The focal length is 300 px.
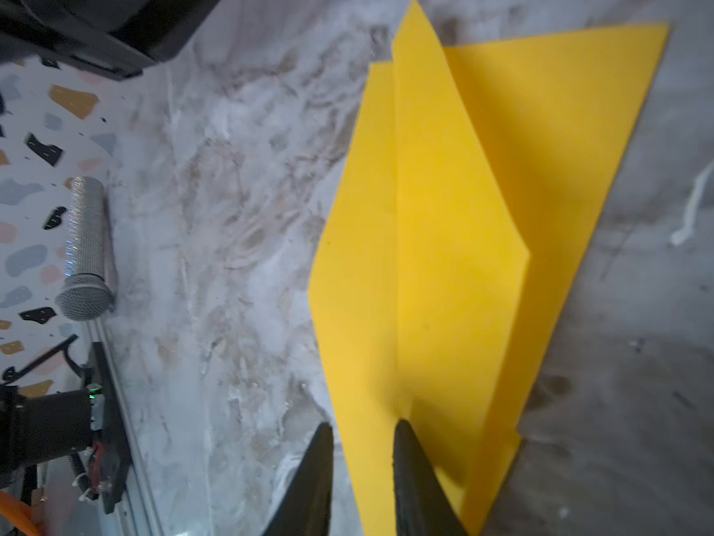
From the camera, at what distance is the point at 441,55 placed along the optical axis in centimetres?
10.4

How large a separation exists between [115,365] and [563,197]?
1.517 ft

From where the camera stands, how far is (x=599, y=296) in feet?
0.24

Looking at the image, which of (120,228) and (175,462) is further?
(120,228)

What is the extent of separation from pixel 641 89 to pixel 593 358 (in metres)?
0.06

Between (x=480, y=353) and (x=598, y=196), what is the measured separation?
0.05 m

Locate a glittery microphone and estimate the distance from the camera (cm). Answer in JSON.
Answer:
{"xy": [82, 250], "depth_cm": 40.1}

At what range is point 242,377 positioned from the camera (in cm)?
18.0

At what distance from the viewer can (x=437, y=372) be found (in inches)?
3.76

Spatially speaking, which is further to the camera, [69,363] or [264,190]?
[69,363]

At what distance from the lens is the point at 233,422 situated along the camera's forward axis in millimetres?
184

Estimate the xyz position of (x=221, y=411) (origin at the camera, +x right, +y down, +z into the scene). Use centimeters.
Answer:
(-8.6, 8.5, 19.4)

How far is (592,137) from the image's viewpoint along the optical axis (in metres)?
0.08

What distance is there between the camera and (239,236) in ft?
0.64

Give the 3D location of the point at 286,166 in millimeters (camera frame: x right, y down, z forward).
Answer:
(-39, -53, 167)

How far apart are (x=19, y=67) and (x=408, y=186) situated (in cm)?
62.1

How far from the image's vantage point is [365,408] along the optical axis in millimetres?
117

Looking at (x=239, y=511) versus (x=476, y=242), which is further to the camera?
(x=239, y=511)
